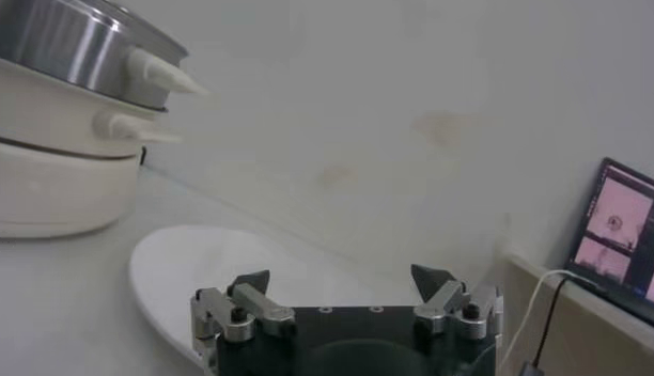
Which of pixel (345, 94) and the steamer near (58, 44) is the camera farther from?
Pixel (345, 94)
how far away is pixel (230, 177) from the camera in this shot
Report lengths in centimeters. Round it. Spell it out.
Seventy centimetres
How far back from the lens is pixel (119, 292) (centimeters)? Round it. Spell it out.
Thirty centimetres
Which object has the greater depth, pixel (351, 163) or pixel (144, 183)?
Pixel (351, 163)
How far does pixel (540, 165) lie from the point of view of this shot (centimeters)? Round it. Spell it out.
Seventy-two centimetres
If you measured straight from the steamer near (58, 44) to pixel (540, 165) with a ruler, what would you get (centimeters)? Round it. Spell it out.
Seventy-eight centimetres
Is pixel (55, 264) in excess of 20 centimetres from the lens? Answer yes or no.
Yes
